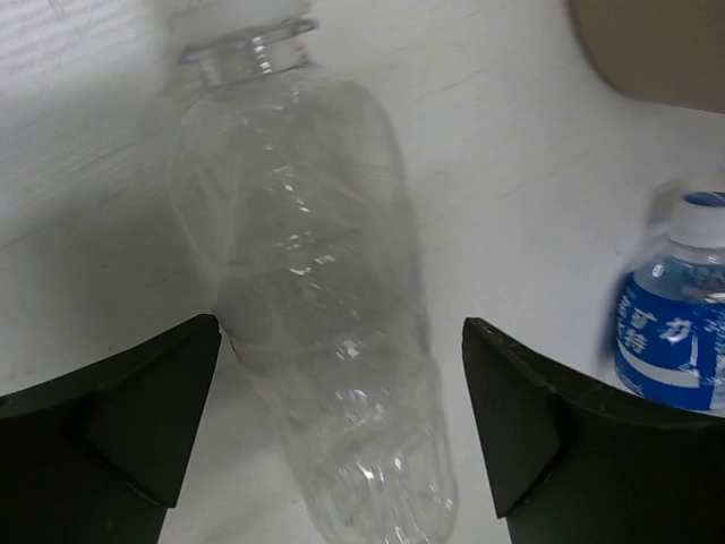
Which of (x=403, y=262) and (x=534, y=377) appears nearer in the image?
(x=534, y=377)

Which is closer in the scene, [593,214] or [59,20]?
[59,20]

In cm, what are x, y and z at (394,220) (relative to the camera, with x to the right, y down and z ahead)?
(1.6, -2.2, 17.2)

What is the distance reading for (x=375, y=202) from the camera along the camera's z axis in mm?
165

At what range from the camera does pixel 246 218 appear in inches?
5.56

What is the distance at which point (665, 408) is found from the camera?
7.2 centimetres

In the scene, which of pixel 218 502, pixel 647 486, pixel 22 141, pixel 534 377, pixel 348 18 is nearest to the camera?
pixel 647 486

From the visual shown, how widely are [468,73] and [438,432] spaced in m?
0.180

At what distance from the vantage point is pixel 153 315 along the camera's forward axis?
14.8 centimetres

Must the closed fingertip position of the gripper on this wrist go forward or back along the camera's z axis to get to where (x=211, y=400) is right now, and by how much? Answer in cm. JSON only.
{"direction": "forward", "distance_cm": 2.3}

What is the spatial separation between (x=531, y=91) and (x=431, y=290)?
0.295 feet

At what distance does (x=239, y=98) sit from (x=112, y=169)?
4.2 cm

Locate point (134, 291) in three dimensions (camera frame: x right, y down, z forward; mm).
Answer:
(-70, 5, 142)

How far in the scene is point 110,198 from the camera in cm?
12.8

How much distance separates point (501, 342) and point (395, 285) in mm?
74

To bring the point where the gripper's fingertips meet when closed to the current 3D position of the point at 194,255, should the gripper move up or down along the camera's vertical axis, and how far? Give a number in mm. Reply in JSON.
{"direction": "up", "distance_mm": 24}

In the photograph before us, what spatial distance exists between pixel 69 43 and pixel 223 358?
10.8cm

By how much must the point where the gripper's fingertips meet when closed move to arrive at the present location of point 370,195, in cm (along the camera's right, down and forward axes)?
(1.2, -4.6, 1.3)

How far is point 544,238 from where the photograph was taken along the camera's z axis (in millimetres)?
213

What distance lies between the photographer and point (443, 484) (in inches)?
10.43

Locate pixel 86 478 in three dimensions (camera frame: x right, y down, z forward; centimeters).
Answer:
(-4.8, 3.6, 7.9)

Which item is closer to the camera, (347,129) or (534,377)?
(534,377)

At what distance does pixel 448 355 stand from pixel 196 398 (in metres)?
0.128

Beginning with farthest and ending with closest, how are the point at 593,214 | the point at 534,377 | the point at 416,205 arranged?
the point at 593,214, the point at 416,205, the point at 534,377

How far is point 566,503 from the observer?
0.075 m

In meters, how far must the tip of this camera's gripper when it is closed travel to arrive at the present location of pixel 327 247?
0.028

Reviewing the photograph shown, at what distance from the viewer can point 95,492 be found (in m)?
0.082
